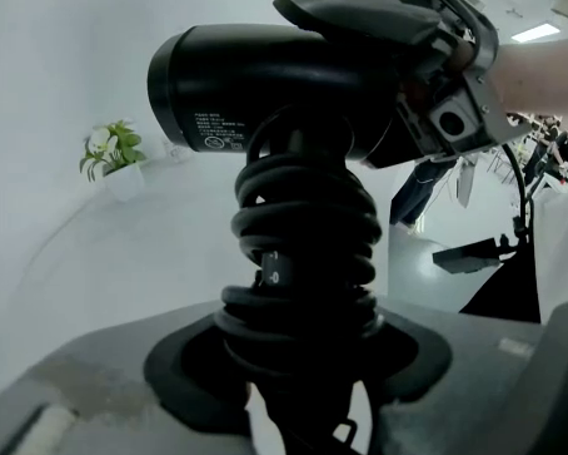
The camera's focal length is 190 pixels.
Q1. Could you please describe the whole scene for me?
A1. A black cylindrical device with printed white text stands in the foreground, with a thick black coil wrapped around the upright part beneath it. To the left, a plant with green leaves and white blooms sits in a white pot against a pale background. On the right, part of a bare arm, someone's dark trousers and some dark equipment can be seen in a brightly lit room.

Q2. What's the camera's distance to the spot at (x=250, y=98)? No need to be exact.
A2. The camera is 3 inches from the spot at (x=250, y=98).

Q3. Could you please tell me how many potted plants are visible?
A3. There is one potted plant visible.

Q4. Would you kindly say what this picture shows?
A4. A black cylindrical device with a thick coiled cable around its upright part fills the middle of the view, with a pale room and a potted plant behind it.

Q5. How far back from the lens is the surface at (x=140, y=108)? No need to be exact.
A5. Estimated at 13 inches.

